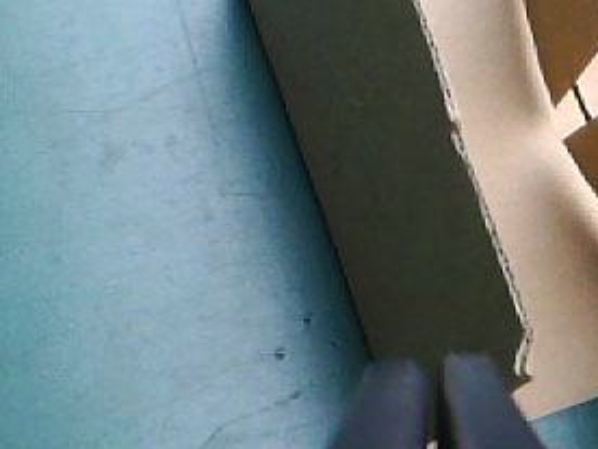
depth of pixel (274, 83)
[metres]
I'd say 0.365 m.

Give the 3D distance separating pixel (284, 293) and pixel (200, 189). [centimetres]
It comes to 4.3 cm.

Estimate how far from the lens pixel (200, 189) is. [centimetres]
I'd estimate 34.7 cm.

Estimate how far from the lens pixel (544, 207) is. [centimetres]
The depth is 36.4 cm.

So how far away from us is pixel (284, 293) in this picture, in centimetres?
Looks like 34.1 cm.

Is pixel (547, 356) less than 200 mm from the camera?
Nope.

